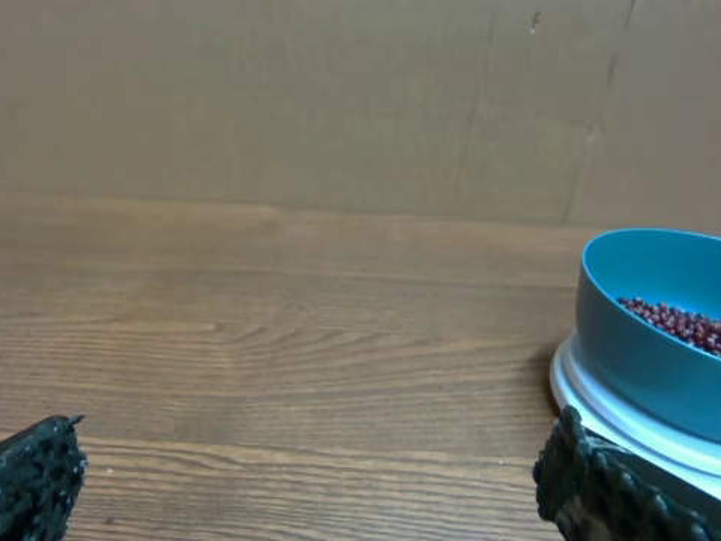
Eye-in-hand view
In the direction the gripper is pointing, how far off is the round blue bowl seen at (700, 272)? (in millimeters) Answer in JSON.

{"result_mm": 248}

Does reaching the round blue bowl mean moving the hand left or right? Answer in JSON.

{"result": "right"}

